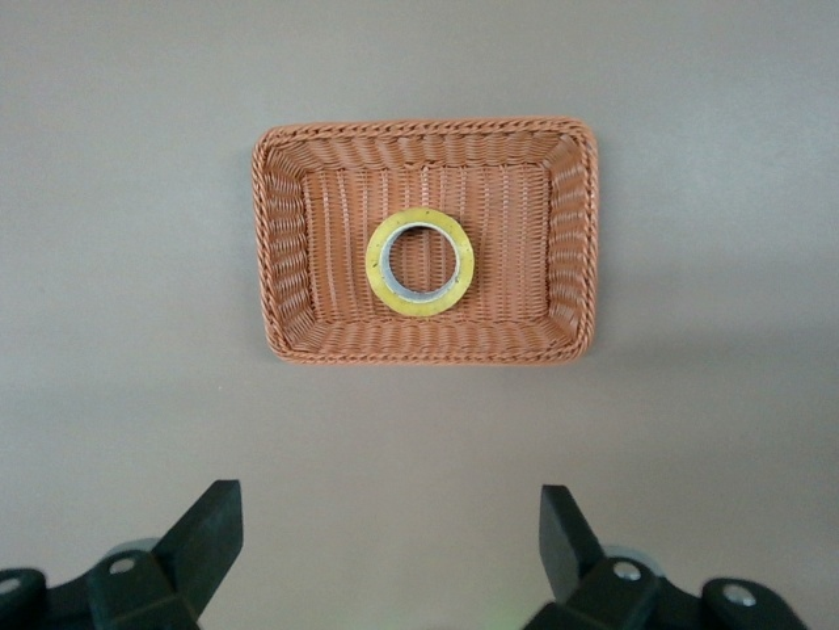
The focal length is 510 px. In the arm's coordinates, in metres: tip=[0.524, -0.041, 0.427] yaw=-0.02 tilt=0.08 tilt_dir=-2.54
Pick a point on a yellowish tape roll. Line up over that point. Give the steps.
Yellowish tape roll: pixel (409, 302)
Where the gripper would land: (440, 323)
Error right in the picture ≈ -0.030 m
Error up in the picture ≈ 0.030 m
Picture right, in the arm's axes = (cos(yaw), sin(yaw)) = (cos(-0.02), sin(-0.02)) = (1.000, -0.020)
Picture up, in the arm's axes = (-sin(yaw), cos(yaw)) = (0.020, 1.000)
Move = error right × picture right + error up × picture up = -0.030 × (1.000, -0.020) + 0.030 × (0.020, 1.000) = (-0.029, 0.031) m
New position = tip + move = (0.524, -0.041) + (-0.029, 0.031) = (0.495, -0.010) m
Distance to move = √((-0.029)² + 0.031²) = 0.042 m
Lined up before moving (within 0.02 m)? 0.042 ≥ 0.02, so no
